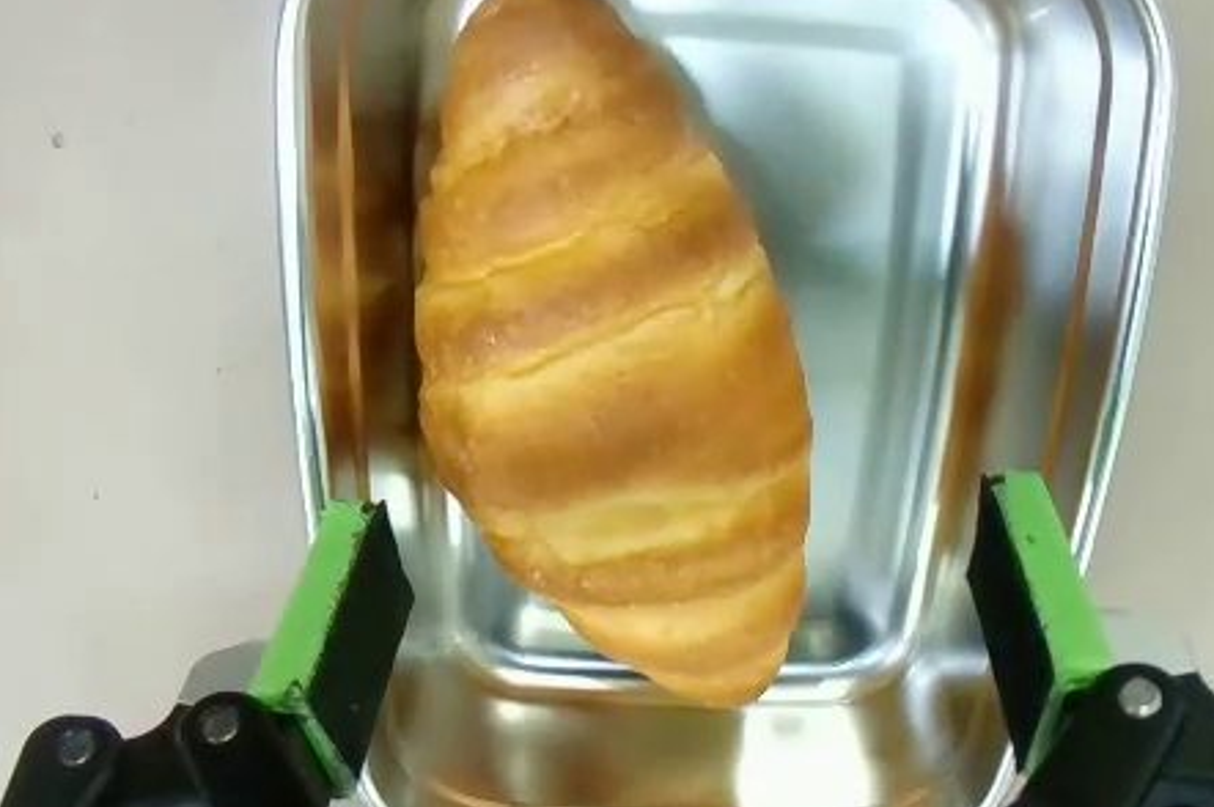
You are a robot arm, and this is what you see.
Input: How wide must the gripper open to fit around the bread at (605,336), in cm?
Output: ~6.4 centimetres
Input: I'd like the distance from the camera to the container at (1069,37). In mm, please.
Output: ~148 millimetres
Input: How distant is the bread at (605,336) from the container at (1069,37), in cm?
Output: ~8.9 centimetres
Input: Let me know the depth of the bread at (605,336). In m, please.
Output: ~0.153 metres
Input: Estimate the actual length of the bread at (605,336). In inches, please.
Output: ~4.5 inches
